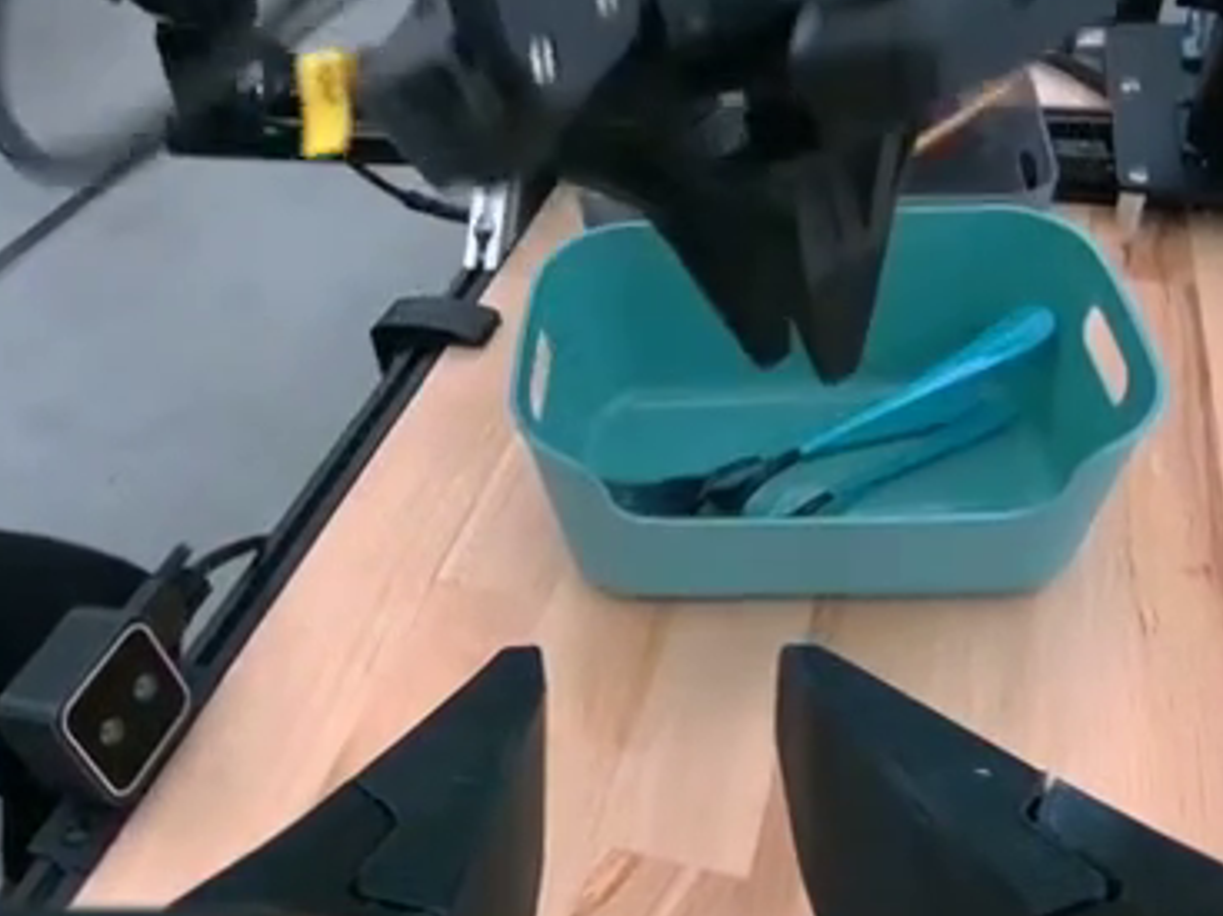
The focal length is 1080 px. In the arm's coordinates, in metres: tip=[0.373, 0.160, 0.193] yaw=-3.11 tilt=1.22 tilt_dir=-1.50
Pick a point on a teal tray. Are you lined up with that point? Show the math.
Teal tray: pixel (644, 404)
Where the gripper would land if it went straight down: below the picture
Gap right in the picture ≈ -0.001 m
Gap up in the picture ≈ 0.309 m
Picture right, in the arm's axes = (cos(yaw), sin(yaw)) = (cos(-3.11), sin(-3.11)) = (-1.000, -0.032)
Picture up, in the arm's axes = (-sin(yaw), cos(yaw)) = (0.032, -1.000)
Move = gap right × picture right + gap up × picture up = -0.001 × (-1.000, -0.032) + 0.309 × (0.032, -1.000) = (0.011, -0.309) m
New position = tip + move = (0.373, 0.160) + (0.011, -0.309) = (0.384, -0.149) m
Length of the move = √(0.011² + (-0.309)²) = 0.309 m
Lined up (within 0.02 m)? 0.309 ≥ 0.02, so no
